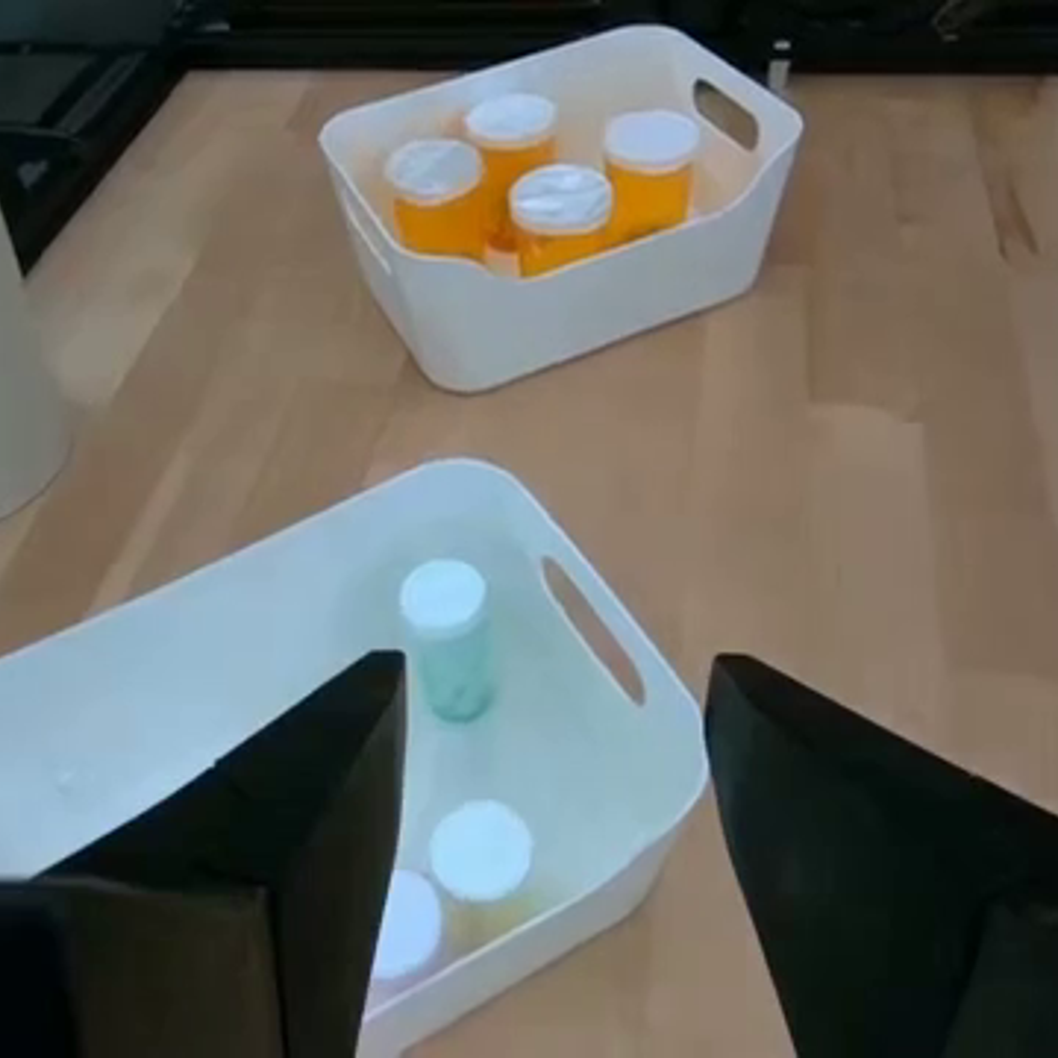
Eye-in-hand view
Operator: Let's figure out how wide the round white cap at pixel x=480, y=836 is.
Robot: It measures about 2.6 cm.
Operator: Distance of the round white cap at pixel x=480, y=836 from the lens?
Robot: Close to 24.7 cm.
